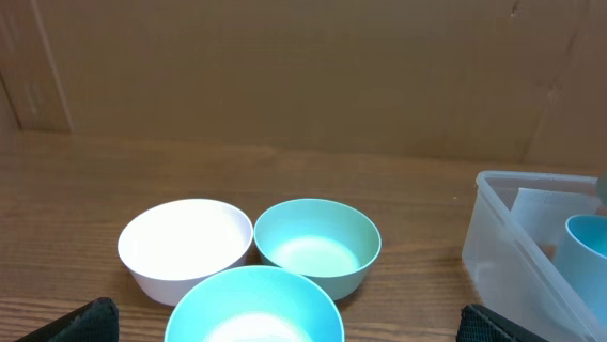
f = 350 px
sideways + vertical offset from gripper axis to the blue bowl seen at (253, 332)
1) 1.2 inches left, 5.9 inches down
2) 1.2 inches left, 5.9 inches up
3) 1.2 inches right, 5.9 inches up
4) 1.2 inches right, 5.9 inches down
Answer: 1
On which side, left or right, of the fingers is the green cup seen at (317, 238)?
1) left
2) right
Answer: 2
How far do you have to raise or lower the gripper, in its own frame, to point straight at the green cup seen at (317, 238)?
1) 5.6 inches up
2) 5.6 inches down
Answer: 2
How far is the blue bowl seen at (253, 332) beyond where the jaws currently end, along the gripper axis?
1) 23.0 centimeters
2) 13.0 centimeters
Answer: 2
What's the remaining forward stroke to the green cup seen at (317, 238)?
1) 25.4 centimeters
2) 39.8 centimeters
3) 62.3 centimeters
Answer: 1
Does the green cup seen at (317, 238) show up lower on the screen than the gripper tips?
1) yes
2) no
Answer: 2
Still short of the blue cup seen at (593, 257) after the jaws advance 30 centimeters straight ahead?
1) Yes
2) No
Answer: 2
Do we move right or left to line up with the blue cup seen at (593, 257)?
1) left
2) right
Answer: 2
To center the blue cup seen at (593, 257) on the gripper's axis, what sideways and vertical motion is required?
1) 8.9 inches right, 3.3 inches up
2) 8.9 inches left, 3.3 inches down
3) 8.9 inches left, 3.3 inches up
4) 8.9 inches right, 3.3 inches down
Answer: 4
